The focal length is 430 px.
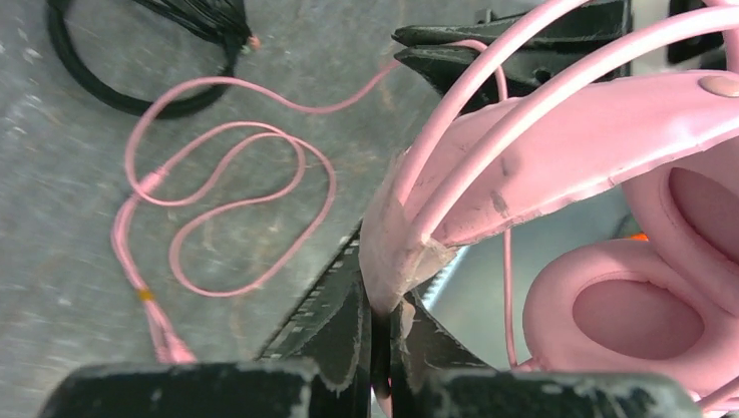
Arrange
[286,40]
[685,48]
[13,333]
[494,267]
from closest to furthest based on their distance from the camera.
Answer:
1. [685,48]
2. [13,333]
3. [286,40]
4. [494,267]

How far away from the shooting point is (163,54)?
0.449 metres

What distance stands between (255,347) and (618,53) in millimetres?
419

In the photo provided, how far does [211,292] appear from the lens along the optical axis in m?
0.426

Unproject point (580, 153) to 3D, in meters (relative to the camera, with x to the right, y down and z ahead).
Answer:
(0.053, -0.014, 0.107)

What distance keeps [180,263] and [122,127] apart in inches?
5.46

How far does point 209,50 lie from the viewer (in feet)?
1.541

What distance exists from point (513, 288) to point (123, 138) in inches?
19.83

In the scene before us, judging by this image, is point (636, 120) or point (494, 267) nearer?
point (636, 120)

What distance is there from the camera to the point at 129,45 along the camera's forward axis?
0.435 metres

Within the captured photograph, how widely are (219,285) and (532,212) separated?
38.5cm

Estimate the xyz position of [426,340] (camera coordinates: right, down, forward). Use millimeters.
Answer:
(11, 26, 84)

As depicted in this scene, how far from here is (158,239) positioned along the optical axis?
41.5cm

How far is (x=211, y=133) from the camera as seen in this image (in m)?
0.441

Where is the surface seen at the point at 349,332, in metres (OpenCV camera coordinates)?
(-0.004, 0.025, 0.089)

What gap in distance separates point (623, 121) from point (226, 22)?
1.294 feet

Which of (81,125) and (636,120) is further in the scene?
(81,125)

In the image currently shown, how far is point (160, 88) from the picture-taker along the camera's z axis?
17.35 inches

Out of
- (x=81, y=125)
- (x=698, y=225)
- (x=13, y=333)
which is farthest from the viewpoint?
(x=81, y=125)

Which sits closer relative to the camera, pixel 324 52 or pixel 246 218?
pixel 246 218

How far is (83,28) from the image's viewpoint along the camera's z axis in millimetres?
420

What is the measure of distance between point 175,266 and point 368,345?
38.2 cm

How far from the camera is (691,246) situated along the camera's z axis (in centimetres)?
17.7
